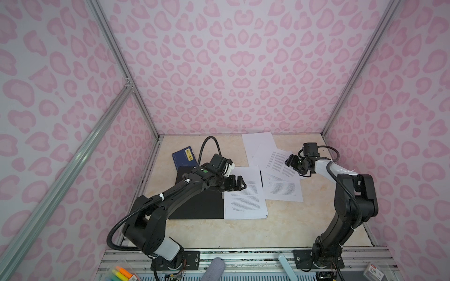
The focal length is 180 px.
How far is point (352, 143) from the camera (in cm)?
100.6
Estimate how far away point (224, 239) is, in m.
0.809
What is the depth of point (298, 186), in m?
0.973
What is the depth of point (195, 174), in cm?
60.6
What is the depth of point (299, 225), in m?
0.847
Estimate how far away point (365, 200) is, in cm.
50.7
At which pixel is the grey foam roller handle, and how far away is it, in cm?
(215, 270), 69.8 cm
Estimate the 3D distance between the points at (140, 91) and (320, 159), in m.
1.003
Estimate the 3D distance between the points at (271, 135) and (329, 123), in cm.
38.8
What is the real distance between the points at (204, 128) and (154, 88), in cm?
39.8
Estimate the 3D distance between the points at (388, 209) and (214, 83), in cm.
103.6
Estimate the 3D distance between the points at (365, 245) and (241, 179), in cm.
64.3
